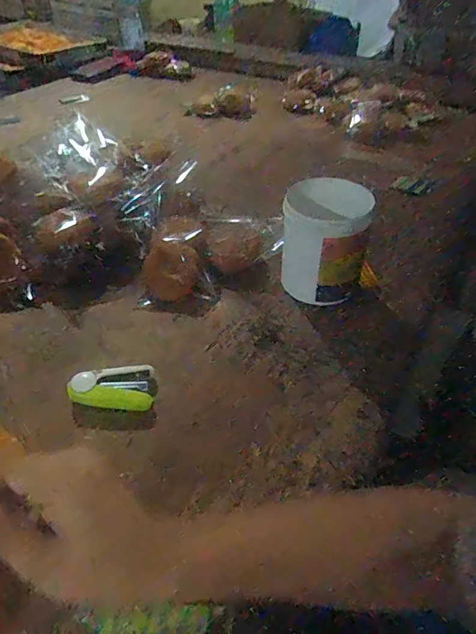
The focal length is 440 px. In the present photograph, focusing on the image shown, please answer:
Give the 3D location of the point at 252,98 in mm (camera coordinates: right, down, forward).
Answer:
(32, -504, 1001)

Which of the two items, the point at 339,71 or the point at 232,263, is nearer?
the point at 232,263

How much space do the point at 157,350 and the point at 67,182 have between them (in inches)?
12.11

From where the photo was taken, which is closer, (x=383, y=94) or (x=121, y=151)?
(x=121, y=151)

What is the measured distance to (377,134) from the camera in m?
0.98

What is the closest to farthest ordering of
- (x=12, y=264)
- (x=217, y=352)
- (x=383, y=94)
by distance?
1. (x=217, y=352)
2. (x=12, y=264)
3. (x=383, y=94)

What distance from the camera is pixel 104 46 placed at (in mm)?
1798

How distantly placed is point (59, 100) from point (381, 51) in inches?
32.31

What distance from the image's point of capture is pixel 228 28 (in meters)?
1.23

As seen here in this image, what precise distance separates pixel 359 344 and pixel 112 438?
289 mm

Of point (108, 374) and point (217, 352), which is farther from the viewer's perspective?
point (217, 352)

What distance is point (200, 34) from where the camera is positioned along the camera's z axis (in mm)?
1298

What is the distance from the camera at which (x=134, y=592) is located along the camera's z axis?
1.089 feet

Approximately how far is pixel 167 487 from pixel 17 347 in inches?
9.86

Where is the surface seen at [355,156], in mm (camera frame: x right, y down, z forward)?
(230, -314, 853)

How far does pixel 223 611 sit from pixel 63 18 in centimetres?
215.6

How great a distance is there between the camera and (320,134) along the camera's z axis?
937 millimetres

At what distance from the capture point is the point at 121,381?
1.506 ft

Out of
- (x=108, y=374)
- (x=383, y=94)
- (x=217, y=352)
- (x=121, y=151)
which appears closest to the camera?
(x=108, y=374)

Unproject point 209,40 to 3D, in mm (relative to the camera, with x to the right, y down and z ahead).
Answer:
(-84, -811, 1276)

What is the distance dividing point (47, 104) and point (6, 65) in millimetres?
991

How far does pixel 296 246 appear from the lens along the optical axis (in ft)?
1.74

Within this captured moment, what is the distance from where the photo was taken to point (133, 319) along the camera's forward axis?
21.54 inches
